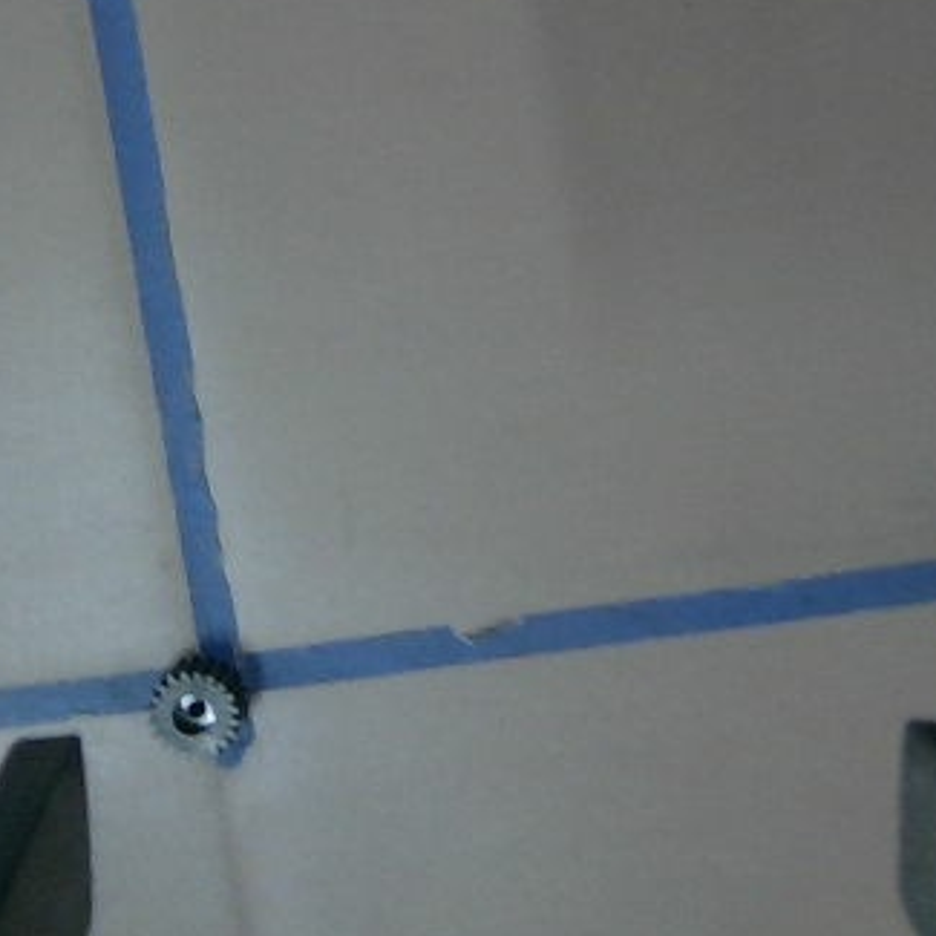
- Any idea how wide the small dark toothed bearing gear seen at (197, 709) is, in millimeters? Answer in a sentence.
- In reality, the small dark toothed bearing gear seen at (197, 709) is 23 mm wide.
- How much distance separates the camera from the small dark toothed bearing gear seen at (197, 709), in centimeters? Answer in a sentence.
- The small dark toothed bearing gear seen at (197, 709) appears at a camera distance of 31.6 cm.
